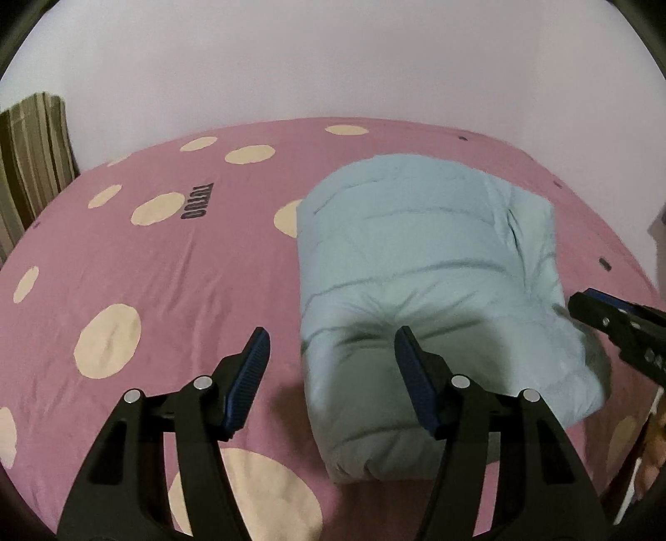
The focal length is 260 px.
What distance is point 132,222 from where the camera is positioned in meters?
0.308

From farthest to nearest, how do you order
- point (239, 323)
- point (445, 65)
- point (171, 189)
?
point (445, 65)
point (171, 189)
point (239, 323)

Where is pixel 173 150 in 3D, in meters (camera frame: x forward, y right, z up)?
(0.537, -0.424, 0.325)

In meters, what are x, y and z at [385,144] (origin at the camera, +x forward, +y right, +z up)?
(0.501, 0.119, 0.275)

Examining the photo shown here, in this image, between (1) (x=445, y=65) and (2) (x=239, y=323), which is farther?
(1) (x=445, y=65)

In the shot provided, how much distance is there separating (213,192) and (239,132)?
0.325 meters

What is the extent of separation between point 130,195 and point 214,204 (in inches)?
8.85

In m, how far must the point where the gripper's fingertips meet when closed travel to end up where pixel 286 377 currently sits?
0.079

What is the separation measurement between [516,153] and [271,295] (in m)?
0.855

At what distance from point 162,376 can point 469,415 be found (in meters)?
0.214

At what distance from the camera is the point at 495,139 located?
2.203 ft

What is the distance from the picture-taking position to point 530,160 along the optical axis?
1.897 ft

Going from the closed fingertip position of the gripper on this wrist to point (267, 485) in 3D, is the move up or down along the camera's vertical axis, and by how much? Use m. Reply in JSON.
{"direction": "down", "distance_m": 0.103}

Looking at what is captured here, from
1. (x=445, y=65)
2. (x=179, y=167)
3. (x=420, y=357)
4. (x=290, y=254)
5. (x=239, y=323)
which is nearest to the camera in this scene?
(x=420, y=357)

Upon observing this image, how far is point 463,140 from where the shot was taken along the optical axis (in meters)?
0.587

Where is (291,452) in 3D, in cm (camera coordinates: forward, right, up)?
(13.6, -2.6, -12.1)

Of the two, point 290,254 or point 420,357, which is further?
point 290,254

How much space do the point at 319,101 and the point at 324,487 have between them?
0.824m

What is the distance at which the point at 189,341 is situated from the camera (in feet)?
0.649

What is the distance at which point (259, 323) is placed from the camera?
22.0cm

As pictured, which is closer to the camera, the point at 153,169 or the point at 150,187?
the point at 150,187

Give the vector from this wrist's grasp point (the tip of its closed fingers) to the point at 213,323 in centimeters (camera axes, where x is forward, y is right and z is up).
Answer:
(8.5, -10.9, -1.5)

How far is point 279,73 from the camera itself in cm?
56.1

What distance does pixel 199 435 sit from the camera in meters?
0.049

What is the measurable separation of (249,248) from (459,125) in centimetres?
83.1

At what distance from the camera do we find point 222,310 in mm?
227

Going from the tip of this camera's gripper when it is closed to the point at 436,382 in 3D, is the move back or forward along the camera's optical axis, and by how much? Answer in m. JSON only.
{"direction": "back", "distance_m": 0.057}
